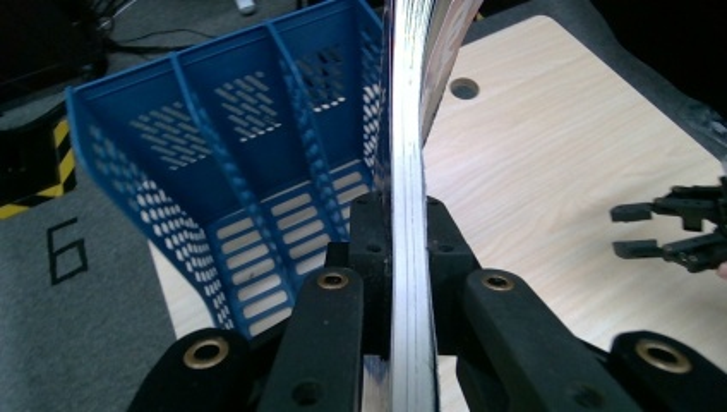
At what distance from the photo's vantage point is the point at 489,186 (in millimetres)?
553

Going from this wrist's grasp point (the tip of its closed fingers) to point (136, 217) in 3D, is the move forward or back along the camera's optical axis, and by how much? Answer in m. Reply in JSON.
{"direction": "forward", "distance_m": 0.193}

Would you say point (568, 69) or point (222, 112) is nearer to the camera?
point (222, 112)

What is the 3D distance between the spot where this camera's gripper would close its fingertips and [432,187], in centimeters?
45.3

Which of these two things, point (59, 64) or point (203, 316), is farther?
point (59, 64)

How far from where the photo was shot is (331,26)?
1.158ft

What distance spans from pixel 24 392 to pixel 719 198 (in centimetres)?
152.6

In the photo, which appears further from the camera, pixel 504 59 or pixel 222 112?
pixel 504 59

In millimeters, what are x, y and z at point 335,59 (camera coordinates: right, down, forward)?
(-29, -154, 389)

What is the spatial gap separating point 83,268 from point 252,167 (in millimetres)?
1037

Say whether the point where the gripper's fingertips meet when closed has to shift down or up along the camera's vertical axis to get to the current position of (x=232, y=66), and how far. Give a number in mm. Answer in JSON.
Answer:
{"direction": "up", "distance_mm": 137}

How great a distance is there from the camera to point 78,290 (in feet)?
3.714

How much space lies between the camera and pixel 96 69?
1.515 metres

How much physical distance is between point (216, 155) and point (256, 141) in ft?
0.437

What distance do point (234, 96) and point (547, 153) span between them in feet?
1.522

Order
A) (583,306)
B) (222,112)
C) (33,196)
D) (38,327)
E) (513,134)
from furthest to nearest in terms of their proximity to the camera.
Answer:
(33,196), (38,327), (513,134), (583,306), (222,112)

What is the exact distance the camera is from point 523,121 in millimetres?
605

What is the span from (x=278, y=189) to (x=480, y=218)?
0.295 meters

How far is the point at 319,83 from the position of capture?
0.409m

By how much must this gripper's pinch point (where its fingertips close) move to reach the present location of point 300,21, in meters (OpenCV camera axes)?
(-0.066, -0.175, 0.223)

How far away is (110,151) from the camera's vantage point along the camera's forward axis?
1.024ft

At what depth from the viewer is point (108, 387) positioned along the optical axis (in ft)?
3.318

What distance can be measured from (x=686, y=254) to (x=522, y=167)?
23.7cm

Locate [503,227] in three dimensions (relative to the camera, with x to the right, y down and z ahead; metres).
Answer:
(0.197, 0.030, 0.523)

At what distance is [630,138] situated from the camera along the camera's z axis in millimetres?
585

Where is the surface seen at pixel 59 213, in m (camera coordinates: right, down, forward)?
(-1.027, 0.025, 1.245)

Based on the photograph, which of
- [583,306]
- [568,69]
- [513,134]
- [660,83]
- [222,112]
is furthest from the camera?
[660,83]
